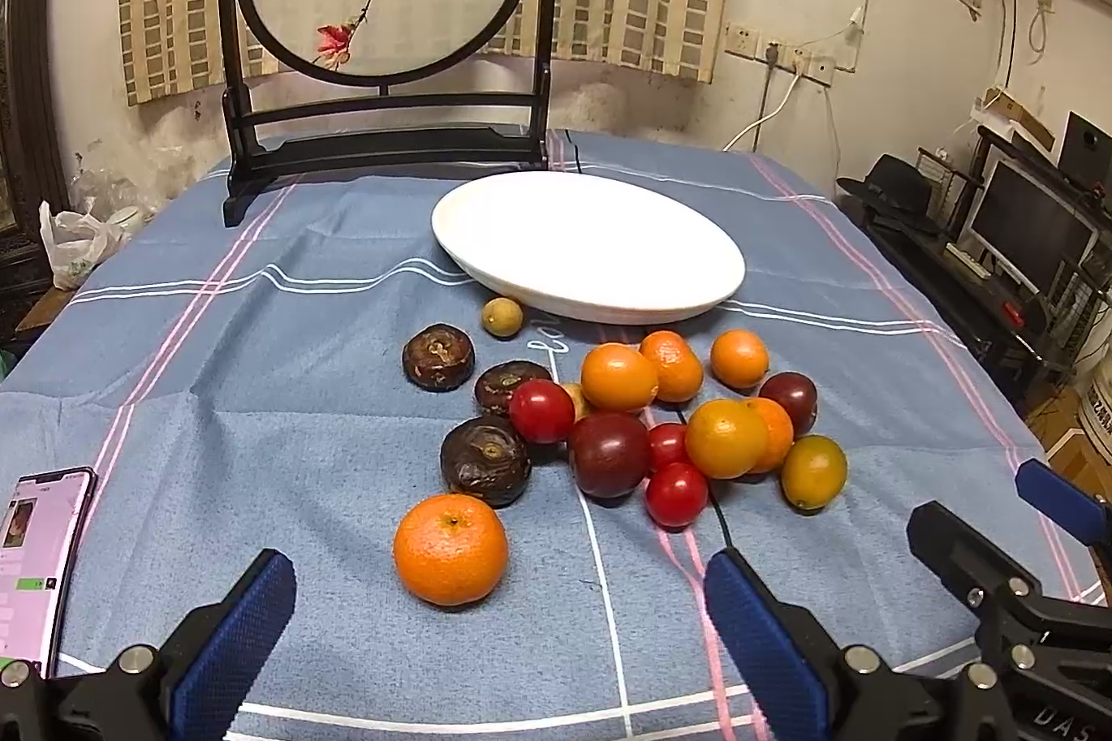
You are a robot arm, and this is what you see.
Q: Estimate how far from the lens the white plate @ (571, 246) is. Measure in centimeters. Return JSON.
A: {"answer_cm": 40.8}
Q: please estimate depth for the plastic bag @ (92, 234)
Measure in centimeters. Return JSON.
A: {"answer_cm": 83.1}
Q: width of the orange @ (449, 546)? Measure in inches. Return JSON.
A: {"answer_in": 1.7}
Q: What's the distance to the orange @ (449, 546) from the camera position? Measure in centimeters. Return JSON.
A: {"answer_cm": 17.9}
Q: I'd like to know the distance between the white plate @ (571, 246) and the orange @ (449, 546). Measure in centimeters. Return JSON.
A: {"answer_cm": 31.0}
